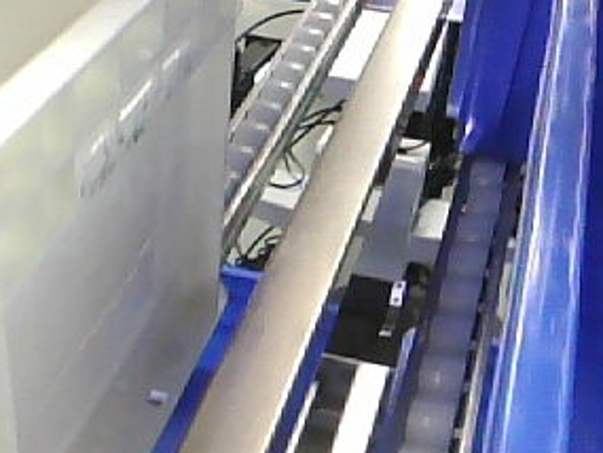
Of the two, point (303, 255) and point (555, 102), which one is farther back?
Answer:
Point (303, 255)
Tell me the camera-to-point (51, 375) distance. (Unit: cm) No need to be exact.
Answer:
Roughly 35 cm
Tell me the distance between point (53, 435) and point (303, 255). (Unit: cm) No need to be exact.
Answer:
Roughly 24 cm
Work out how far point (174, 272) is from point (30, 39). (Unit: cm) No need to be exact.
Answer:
Roughly 14 cm
